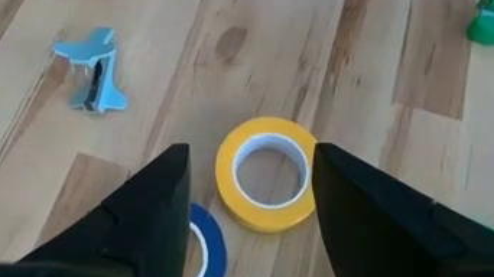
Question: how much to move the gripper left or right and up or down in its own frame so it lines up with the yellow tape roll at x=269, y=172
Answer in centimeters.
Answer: 2.2 centimeters right, 9.5 centimeters down.

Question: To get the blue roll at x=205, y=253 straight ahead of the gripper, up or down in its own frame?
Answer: Down.

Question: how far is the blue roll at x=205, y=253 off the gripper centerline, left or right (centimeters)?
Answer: 1.5 centimeters left.

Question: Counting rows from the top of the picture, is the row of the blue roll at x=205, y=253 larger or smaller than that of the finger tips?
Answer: Larger.

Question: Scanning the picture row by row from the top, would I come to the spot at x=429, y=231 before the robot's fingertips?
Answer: No.

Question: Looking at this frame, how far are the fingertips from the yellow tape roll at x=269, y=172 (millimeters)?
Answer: About 178 millimeters.

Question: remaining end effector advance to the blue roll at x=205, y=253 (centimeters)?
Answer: About 10.2 centimeters.

